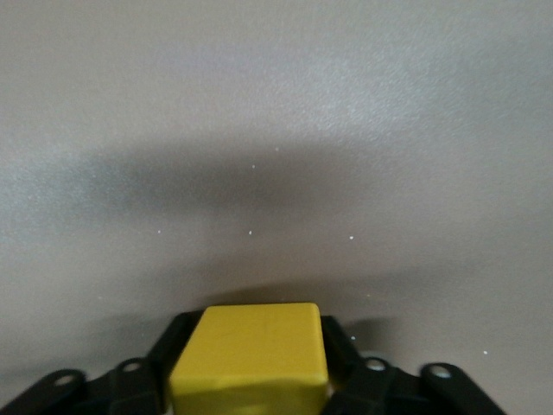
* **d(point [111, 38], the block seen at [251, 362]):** 5.3in.
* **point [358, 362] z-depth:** 4.5in.
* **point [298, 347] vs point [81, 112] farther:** Point [81, 112].
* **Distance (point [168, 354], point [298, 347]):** 2.0in.
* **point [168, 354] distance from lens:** 4.9in.
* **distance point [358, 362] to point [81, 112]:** 5.7in.
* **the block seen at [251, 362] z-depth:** 4.4in.
